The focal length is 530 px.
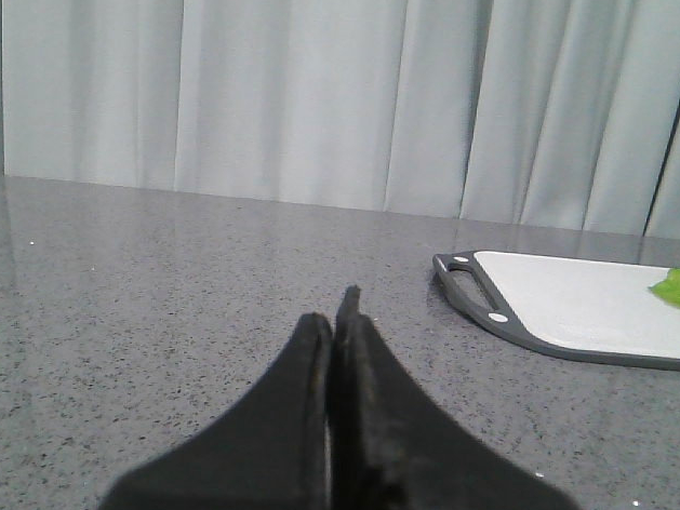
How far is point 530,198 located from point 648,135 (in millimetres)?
180

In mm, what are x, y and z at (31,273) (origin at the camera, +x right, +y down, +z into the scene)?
(-257, 15, 448)

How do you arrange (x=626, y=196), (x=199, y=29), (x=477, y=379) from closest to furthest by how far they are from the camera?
(x=477, y=379) → (x=199, y=29) → (x=626, y=196)

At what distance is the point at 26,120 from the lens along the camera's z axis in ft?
2.47

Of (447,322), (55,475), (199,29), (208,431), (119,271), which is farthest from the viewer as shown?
(199,29)

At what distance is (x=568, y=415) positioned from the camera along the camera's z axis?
1.057ft

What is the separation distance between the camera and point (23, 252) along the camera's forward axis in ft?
1.61

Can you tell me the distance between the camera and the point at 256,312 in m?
0.42

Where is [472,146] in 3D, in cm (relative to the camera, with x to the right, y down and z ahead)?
(19.0, -15.6, 75.4)

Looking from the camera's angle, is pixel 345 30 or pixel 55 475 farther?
pixel 345 30

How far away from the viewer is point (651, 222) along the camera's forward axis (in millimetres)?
797

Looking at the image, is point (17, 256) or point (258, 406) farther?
point (17, 256)

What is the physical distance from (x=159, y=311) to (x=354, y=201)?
43.4 cm

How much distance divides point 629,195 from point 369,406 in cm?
82.4

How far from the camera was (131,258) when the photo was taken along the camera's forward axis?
0.50 m

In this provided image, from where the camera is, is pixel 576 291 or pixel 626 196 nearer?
pixel 576 291

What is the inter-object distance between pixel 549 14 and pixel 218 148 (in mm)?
490

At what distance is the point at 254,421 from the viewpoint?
0.247 ft

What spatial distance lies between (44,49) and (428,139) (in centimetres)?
54.4

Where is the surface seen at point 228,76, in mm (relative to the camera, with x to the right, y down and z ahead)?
(-155, -249, 730)

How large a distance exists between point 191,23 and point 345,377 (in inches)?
28.17

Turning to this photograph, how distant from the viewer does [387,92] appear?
73.3cm

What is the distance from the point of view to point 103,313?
39.0cm
